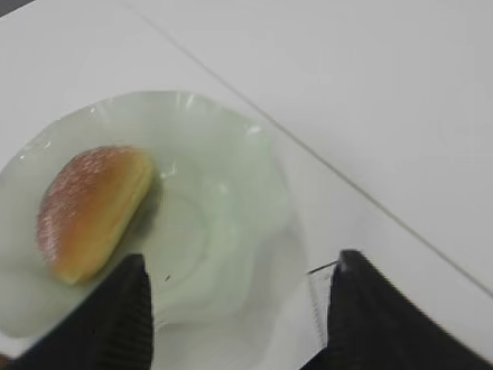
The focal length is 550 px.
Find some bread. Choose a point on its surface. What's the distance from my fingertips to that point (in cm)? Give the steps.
Where the fingertips would meet: pixel (237, 267), depth ≈ 12.1 cm
Bread: pixel (91, 201), depth ≈ 37.3 cm
Ahead = object depth - fingertip depth = 37.3 - 12.1 = 25.2 cm
Right of the fingertips ≈ -10.1 cm
Down from the fingertips ≈ 0.8 cm
Total distance = √(ahead² + right² + down²) = √(25.2² + (-10.1)² + 0.8²) = 27.2 cm
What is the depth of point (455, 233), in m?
0.383
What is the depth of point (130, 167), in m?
0.406
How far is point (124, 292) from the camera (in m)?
0.097
